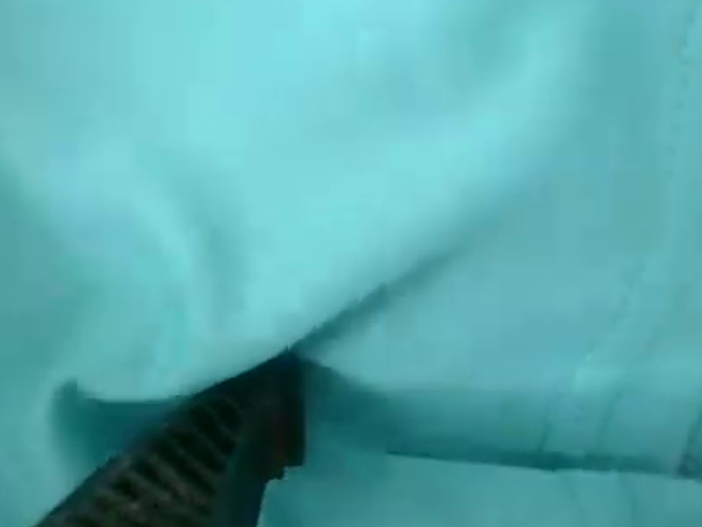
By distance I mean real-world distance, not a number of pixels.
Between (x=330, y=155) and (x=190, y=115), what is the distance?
0.070 feet

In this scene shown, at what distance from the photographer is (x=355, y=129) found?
113mm

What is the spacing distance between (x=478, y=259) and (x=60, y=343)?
70 millimetres

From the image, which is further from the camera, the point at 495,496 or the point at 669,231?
the point at 495,496

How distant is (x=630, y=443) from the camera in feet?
0.439

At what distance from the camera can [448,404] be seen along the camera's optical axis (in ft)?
0.441

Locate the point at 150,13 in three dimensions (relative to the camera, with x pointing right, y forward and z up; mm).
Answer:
(-28, 111, 35)

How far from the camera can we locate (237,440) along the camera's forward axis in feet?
0.357

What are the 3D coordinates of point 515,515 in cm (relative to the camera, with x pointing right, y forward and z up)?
(2.9, 14.0, -4.4)

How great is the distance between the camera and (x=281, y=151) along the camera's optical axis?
11.5 cm

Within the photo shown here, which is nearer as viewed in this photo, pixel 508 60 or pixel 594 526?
pixel 508 60

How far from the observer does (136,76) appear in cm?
11.5

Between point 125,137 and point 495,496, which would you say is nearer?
point 125,137

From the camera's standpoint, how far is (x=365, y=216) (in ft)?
0.383

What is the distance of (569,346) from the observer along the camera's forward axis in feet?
0.417

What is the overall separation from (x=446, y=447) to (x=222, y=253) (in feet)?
0.174

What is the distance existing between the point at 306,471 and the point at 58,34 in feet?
0.274

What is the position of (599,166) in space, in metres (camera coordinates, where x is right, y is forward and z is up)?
(0.036, 0.115, 0.014)

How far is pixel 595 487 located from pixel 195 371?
0.071 meters

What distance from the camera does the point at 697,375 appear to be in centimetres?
12.6

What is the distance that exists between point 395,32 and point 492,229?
32 mm
